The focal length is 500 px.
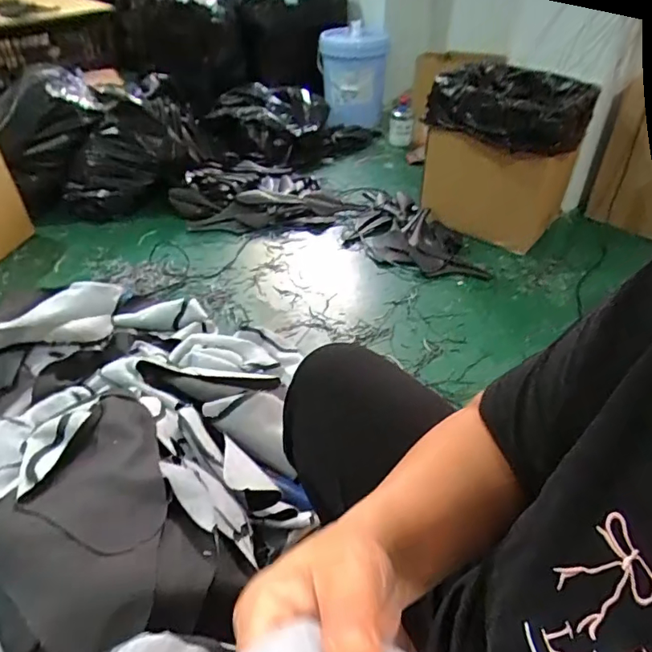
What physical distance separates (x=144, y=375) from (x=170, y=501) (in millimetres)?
341

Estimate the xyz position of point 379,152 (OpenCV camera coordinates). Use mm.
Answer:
(251, -818, 2349)

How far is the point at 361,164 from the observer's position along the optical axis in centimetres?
221.1

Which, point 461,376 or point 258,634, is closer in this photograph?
point 258,634

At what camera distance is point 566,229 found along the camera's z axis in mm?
1620

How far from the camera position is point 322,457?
1.797 feet

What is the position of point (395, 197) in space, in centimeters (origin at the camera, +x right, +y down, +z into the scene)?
(25.9, -47.7, 186.0)

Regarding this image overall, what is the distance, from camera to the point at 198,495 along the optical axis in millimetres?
680

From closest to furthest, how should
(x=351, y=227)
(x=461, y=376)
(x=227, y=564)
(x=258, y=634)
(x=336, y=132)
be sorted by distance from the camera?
1. (x=258, y=634)
2. (x=227, y=564)
3. (x=461, y=376)
4. (x=351, y=227)
5. (x=336, y=132)

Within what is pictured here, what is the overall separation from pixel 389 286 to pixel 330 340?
274 millimetres

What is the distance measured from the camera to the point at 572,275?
1.437 meters

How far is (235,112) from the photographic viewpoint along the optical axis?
6.898 ft

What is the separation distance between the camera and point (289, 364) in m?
1.147

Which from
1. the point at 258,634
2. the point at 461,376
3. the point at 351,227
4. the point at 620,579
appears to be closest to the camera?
the point at 258,634

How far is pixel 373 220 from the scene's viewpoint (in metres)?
1.735

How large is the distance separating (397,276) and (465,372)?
40.6 centimetres

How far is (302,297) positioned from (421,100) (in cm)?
130.1

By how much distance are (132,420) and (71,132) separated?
1.281 m

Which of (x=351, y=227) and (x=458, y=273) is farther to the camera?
(x=351, y=227)

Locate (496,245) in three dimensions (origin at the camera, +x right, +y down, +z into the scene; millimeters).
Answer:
(543, -257, 1589)

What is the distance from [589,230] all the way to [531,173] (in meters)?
0.295

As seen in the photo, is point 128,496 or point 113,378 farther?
point 113,378

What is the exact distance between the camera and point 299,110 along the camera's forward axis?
2.287 metres
